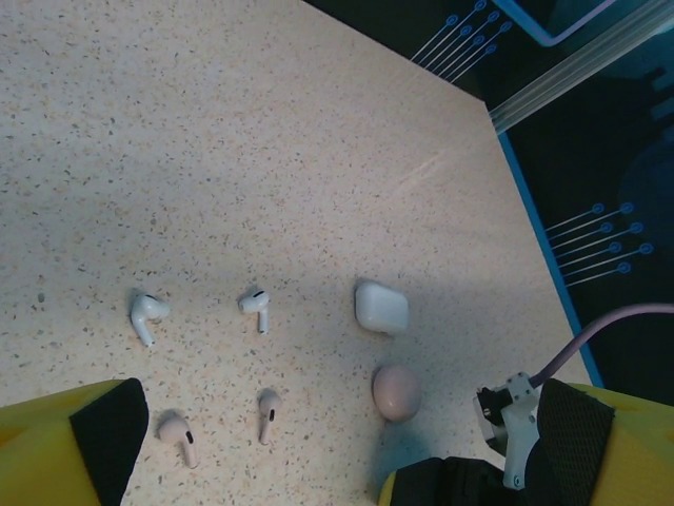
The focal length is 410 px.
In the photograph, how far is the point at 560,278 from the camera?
741mm

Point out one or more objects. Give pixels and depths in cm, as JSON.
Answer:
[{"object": "shut pink case", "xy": [397, 391], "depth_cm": 34.8}, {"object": "shut white case", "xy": [380, 307], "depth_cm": 37.4}]

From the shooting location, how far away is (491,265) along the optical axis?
57.8 cm

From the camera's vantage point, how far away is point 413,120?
0.60 m

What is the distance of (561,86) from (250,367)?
0.77 metres

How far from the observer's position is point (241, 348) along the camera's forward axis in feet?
0.97

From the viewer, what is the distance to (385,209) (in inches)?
18.60

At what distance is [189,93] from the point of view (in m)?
0.36

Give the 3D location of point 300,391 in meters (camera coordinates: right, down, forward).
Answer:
(-0.028, 0.107, 0.314)

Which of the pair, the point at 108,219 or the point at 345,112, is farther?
the point at 345,112

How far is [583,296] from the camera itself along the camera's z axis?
28.20 inches

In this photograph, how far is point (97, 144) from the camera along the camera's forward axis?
28.8 cm

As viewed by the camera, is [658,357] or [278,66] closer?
[278,66]

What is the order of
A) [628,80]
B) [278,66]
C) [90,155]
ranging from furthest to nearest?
[628,80] → [278,66] → [90,155]

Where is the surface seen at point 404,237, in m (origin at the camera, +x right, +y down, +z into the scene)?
(0.078, -0.017, 0.474)

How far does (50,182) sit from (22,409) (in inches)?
9.25

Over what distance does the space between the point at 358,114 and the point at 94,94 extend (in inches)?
11.85

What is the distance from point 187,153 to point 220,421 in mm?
207
